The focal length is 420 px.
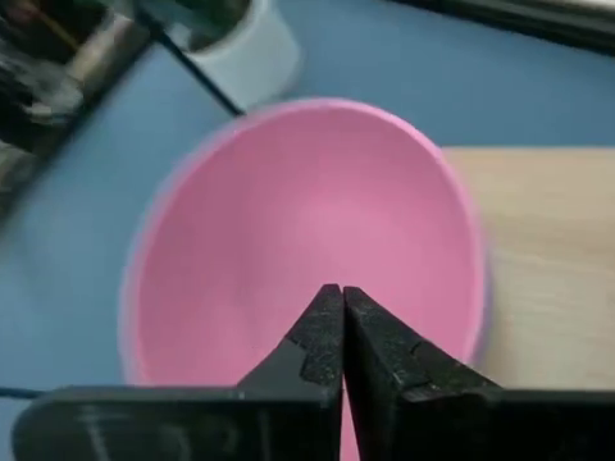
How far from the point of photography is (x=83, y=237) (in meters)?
0.478

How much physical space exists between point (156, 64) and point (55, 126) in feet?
0.589

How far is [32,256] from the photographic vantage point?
1.678 ft

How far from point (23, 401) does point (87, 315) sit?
0.100 metres

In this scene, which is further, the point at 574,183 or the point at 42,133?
the point at 42,133

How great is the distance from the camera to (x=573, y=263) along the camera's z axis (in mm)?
195

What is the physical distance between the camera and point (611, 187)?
20.2 centimetres

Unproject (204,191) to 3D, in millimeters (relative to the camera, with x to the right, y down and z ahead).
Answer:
(-50, -19, 201)

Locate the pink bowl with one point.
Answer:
(299, 231)

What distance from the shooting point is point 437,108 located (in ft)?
1.114

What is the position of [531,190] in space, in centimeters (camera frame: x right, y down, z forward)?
(11.8, -2.1, 22.0)

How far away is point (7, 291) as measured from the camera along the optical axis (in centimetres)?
50.1

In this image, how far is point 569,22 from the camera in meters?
0.308

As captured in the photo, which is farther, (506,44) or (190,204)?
(506,44)

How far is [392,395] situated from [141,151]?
20.17 inches

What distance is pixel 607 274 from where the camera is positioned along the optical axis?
187 millimetres

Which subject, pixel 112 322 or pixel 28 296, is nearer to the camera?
pixel 112 322

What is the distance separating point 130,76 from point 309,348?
67.0cm
